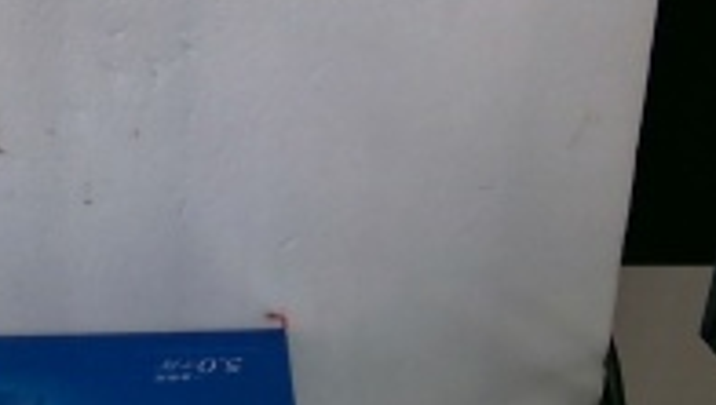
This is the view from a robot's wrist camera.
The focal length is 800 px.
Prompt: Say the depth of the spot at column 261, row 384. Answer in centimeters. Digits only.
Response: 29.3

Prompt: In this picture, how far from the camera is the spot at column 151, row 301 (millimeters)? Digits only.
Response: 319

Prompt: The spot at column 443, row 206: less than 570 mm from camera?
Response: Yep

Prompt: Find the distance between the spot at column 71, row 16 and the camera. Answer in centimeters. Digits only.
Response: 27.8

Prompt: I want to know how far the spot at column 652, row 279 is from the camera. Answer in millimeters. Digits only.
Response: 535

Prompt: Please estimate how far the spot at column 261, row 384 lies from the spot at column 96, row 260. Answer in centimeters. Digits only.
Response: 8.3

